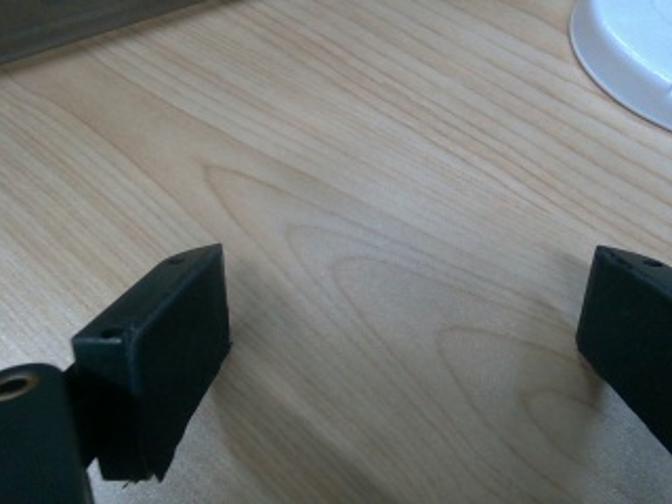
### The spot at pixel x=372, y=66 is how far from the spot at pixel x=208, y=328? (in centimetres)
9.9

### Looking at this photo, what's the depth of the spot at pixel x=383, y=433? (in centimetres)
9.1

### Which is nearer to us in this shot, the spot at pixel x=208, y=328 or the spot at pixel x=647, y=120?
spot at pixel x=208, y=328

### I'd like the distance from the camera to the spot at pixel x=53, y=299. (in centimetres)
10.9

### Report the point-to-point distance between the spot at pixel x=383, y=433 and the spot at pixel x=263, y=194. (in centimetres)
6.6

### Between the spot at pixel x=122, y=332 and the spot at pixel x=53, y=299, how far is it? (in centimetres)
6.1

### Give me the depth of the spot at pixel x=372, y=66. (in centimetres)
14.2

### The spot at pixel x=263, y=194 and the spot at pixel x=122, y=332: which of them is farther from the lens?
spot at pixel x=263, y=194

